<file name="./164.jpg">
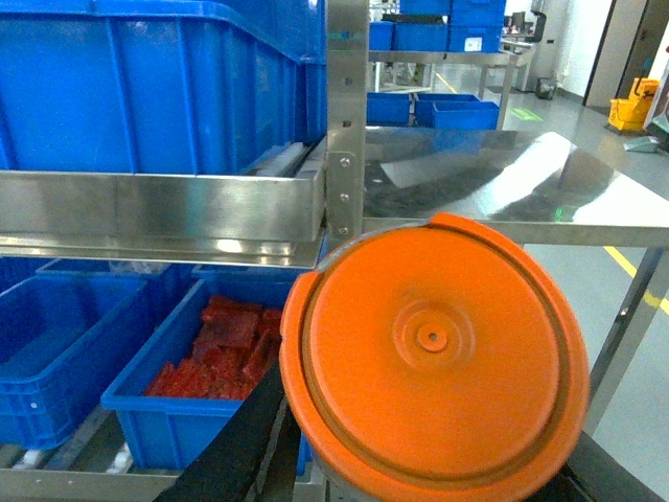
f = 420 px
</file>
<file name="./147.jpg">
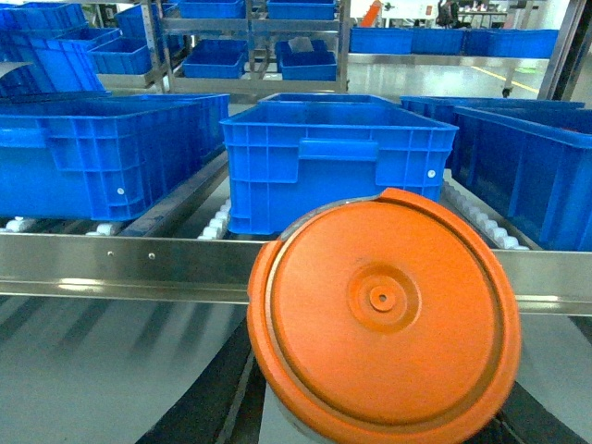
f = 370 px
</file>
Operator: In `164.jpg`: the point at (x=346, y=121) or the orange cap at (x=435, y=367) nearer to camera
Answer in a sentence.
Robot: The orange cap at (x=435, y=367) is closest.
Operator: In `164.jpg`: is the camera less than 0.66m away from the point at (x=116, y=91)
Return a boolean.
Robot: True
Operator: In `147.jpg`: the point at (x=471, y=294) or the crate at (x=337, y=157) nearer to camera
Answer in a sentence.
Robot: That would be the point at (x=471, y=294).
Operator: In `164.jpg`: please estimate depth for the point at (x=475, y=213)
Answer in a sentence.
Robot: I'd say 0.698m.
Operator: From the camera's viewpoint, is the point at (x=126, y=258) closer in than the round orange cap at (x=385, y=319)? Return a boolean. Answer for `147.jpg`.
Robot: False
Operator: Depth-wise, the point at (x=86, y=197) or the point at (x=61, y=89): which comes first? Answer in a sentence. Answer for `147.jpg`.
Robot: The point at (x=86, y=197) is the nearer one.
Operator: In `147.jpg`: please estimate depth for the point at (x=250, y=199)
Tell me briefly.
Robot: Maybe 0.525m.
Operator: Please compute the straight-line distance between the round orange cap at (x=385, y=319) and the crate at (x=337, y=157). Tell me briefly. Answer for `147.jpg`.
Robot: 0.438m
